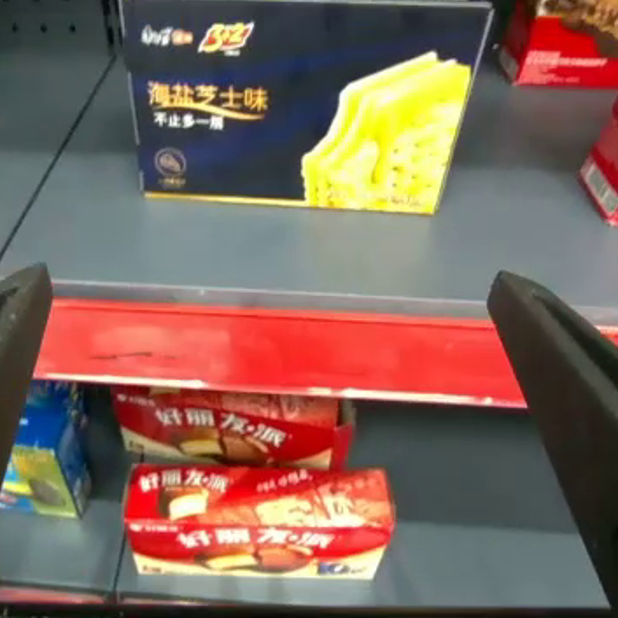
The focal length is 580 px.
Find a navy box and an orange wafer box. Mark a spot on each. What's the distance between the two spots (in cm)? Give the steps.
Navy box: at (300, 84), depth: about 27.1 cm
Orange wafer box: at (219, 520), depth: about 50.9 cm
Difference across the image: about 30.0 cm
Depth difference = 50.9 - 27.1 = 23.8 cm
Distance = sqrt(difference across the image^2 + depth difference^2) = sqrt(30.0^2 + 23.8^2) = 38.3 cm
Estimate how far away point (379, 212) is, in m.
0.318
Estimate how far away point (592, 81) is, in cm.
43.3
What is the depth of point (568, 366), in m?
0.095
